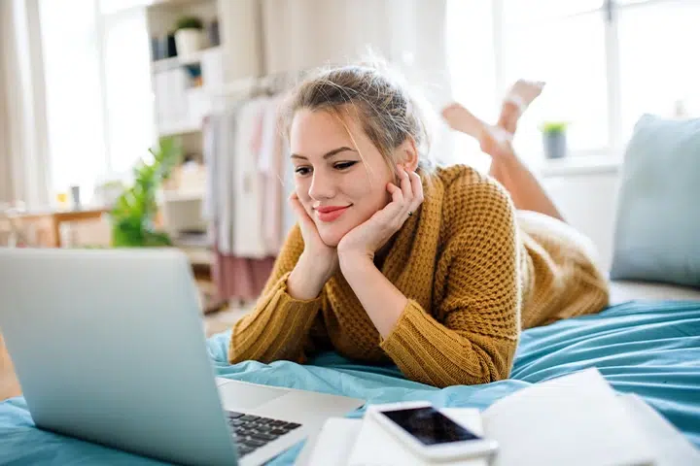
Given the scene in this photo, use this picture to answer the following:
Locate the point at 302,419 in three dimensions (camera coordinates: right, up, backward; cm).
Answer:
(-6, -24, -84)

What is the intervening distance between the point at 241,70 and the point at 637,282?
2.71m

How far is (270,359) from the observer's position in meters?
1.24

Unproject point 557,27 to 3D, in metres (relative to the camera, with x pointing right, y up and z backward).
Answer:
(0.99, 0.98, -3.15)

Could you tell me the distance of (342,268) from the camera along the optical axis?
1124 millimetres

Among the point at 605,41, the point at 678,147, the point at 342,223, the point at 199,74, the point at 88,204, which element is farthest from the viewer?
the point at 88,204

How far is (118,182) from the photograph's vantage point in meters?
4.50

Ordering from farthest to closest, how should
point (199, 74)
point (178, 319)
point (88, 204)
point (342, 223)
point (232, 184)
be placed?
point (88, 204) → point (199, 74) → point (232, 184) → point (342, 223) → point (178, 319)

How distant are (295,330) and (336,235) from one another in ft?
0.64

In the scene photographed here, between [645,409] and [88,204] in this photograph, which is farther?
[88,204]

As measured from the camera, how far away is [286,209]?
128 inches

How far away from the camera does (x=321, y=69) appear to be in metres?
1.33

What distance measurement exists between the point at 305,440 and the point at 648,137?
1.37 metres

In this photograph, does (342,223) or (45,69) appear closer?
(342,223)

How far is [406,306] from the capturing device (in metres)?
1.06

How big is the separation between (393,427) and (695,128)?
1344 millimetres

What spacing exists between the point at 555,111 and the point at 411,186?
88.8 inches

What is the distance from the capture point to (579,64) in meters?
3.11

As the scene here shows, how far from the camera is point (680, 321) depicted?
4.11 feet

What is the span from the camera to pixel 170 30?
4.30 m

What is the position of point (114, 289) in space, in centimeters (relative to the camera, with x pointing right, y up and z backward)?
(-23, -6, -65)

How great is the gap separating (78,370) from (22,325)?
0.10 m

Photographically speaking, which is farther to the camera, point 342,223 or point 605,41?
point 605,41
